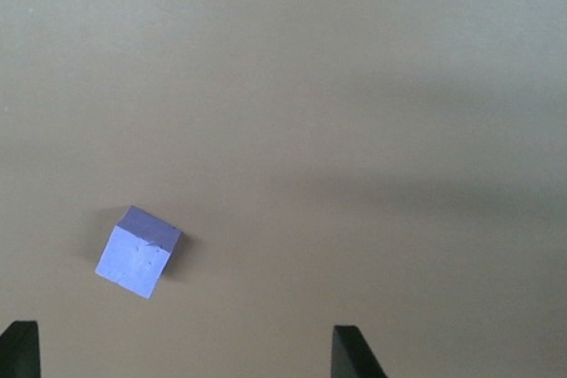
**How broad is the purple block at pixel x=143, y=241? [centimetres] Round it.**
Approx. 6 centimetres.

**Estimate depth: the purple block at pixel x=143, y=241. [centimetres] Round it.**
Approx. 49 centimetres.

